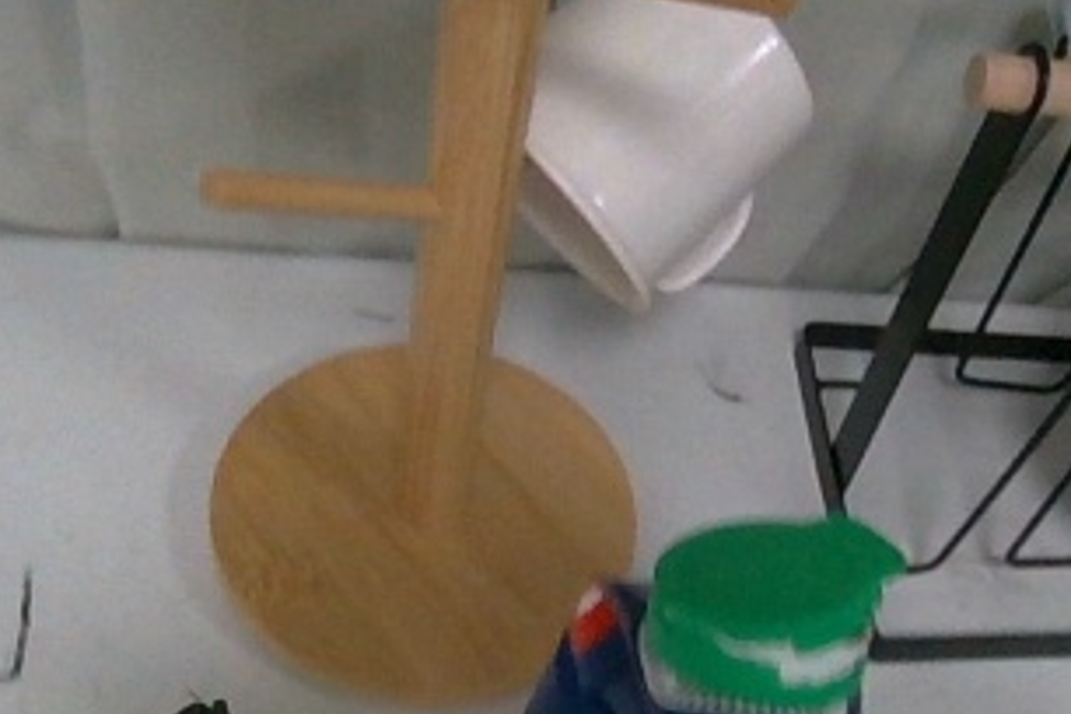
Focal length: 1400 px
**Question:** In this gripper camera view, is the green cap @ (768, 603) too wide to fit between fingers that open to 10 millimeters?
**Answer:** Yes

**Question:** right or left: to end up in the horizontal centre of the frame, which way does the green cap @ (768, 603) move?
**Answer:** Left

